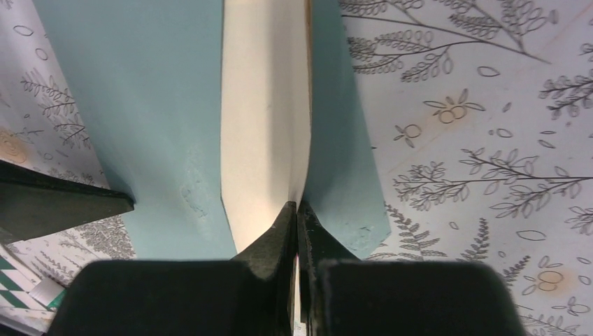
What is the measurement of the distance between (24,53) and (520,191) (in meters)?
0.235

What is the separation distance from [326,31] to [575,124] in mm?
88

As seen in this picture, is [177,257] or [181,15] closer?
[181,15]

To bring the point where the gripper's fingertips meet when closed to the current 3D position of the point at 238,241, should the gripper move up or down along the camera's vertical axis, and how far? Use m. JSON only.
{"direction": "down", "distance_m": 0.024}

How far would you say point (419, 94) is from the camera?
0.352ft

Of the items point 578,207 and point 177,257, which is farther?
point 177,257

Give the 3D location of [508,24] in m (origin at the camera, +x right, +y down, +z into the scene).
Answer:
(0.062, -0.044, 0.089)

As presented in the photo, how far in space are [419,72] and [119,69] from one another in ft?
0.428

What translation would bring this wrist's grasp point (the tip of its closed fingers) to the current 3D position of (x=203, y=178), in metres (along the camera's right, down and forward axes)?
(-0.051, -0.015, 0.012)

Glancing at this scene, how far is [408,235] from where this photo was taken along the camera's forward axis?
14.4 cm

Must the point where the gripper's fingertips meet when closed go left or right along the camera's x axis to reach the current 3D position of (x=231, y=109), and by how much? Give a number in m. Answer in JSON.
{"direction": "left", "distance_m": 0.029}

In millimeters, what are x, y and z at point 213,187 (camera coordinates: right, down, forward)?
(-46, 8, 163)

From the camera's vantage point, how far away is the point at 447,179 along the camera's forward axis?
0.401 ft

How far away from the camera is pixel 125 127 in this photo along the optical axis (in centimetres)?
15.8

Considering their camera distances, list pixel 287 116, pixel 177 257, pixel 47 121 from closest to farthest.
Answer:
pixel 287 116
pixel 47 121
pixel 177 257

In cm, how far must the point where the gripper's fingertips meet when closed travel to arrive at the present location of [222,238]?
6.3

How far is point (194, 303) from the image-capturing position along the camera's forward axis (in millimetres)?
31

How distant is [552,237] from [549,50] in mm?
77

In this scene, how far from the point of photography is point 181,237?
0.198m

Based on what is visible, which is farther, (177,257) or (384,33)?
(177,257)

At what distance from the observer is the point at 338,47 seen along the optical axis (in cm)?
10.7

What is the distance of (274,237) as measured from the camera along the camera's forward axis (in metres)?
0.096

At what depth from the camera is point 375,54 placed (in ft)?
0.342

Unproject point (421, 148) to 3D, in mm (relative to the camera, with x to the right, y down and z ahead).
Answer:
(48, -9, 118)

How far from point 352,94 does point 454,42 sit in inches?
1.45

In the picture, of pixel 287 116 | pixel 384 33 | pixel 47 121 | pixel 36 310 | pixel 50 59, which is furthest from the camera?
pixel 36 310

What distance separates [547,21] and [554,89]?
2.2 cm
